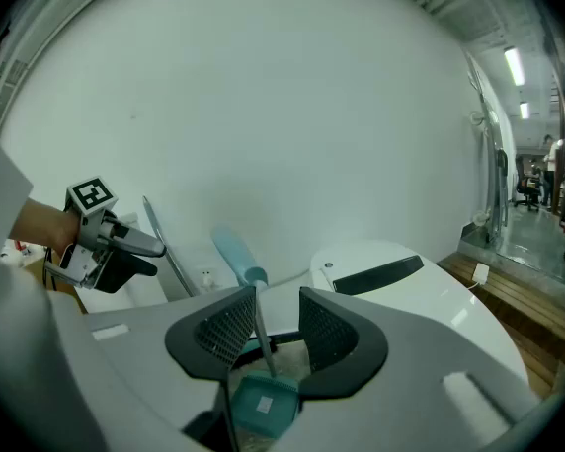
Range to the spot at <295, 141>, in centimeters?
40.3 centimeters
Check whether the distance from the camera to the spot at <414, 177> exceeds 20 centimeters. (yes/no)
yes
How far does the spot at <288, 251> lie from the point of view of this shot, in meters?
0.497 meters
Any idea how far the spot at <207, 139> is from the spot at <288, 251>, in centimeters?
43.1 centimeters
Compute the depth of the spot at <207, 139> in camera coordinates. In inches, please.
14.2 inches
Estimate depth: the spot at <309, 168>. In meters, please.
0.432 meters
